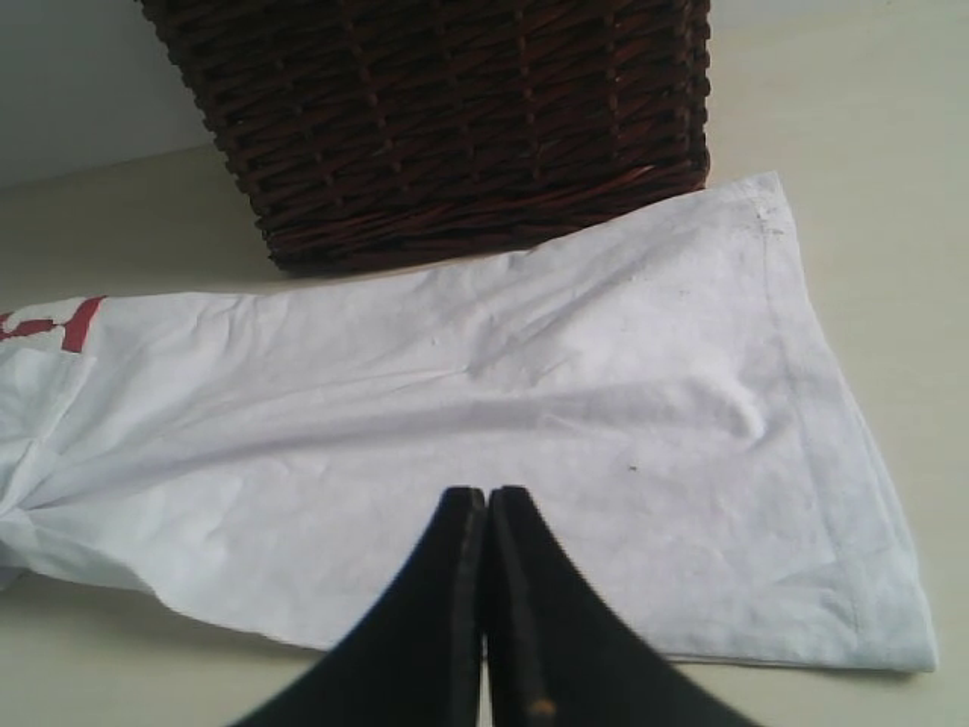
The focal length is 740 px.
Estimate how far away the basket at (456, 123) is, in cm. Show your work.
Actual size ≈ 27.8 cm
Edges: (215, 137), (704, 137)
Apparent size = 704 - 215 = 489 px
Depth = focal length · actual size / apparent size = 740 · 27.8 / 489 = 42.1 cm
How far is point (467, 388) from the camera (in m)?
0.370
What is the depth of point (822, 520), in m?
0.281
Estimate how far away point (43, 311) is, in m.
0.466
